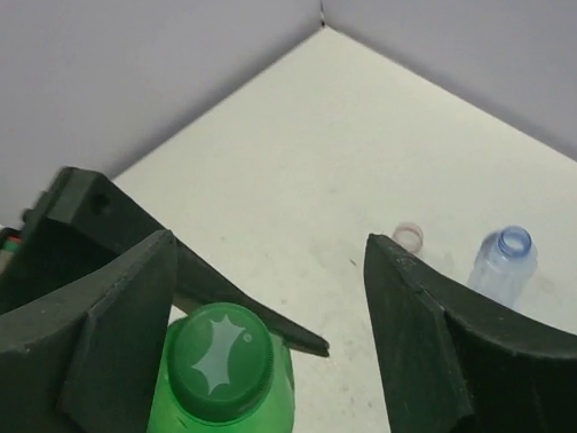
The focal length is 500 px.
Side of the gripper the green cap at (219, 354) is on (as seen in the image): left
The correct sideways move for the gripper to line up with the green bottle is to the left.
